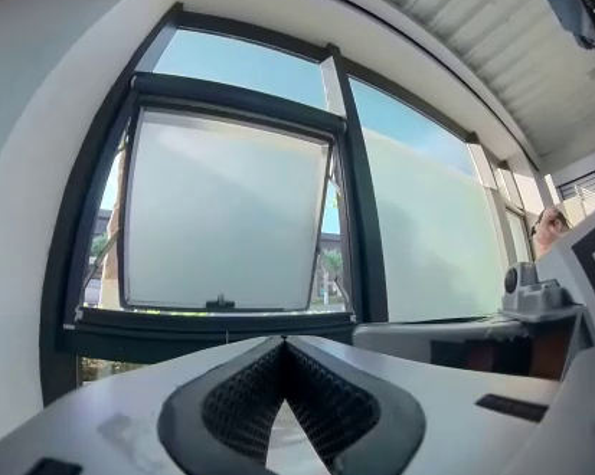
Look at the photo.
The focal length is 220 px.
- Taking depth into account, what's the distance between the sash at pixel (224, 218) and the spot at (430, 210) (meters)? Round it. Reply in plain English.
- The straight-line distance between the sash at pixel (224, 218) and the spot at (430, 210) is 1.04 m.
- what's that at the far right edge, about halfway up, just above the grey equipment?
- part of a person
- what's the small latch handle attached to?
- bottom edge of the open window sash
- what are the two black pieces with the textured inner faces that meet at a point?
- They're the gripper's own fingers.
